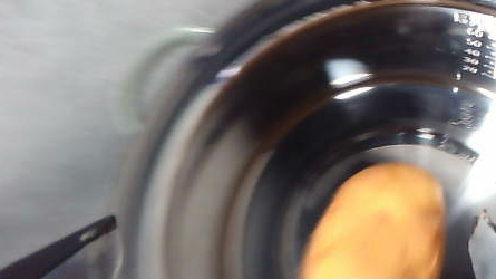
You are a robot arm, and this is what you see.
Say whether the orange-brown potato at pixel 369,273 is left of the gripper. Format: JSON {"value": false}
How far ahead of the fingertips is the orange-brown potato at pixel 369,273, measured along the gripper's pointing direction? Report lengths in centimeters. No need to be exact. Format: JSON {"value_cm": 6}
